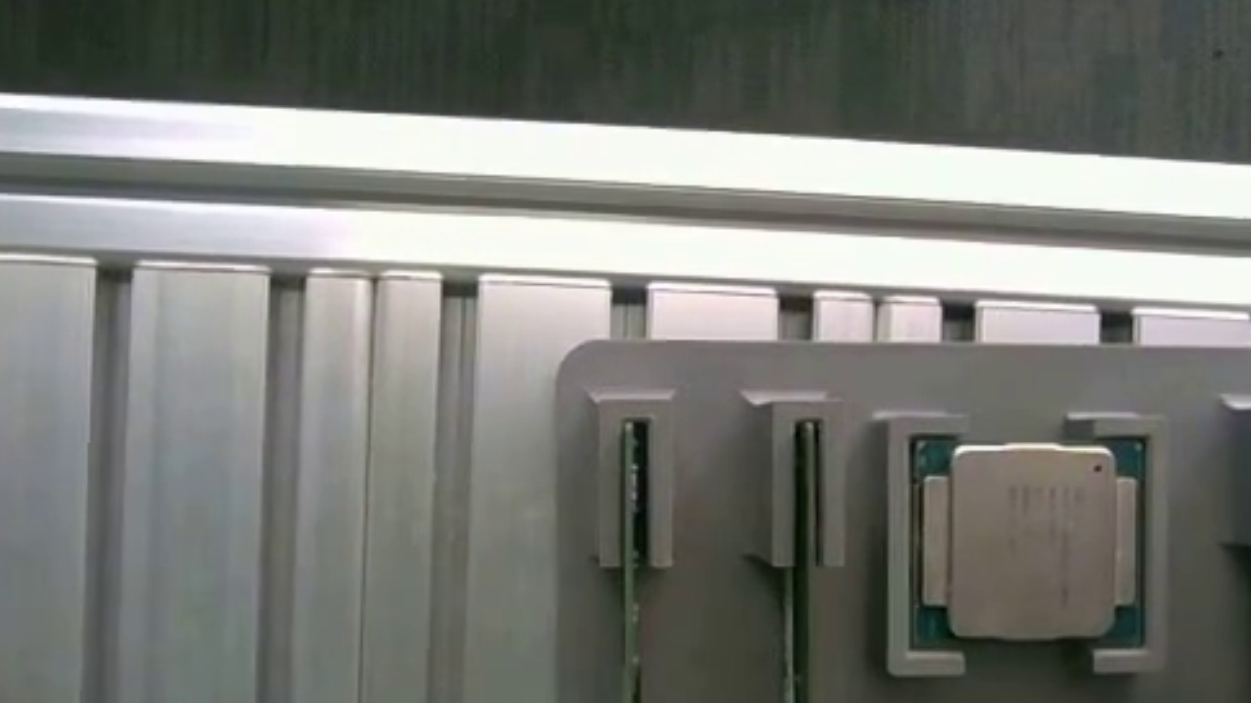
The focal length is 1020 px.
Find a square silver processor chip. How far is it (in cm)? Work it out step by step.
Position in the image: (1033, 506)
Opposite edges: (1032, 444), (1032, 639)
Apparent size = 639 - 444 = 195 px
Physical size ≈ 4.3 cm
Depth = focal length * physical size / apparent size = 1020 * 4.3 / 195 = 22.5 cm
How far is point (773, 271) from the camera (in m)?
0.243
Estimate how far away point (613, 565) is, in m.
0.210
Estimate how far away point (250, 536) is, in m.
0.235
